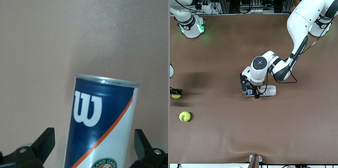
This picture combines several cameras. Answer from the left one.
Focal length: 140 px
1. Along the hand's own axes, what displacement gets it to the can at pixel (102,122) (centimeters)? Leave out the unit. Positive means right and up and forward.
1.0, 3.0, -3.4
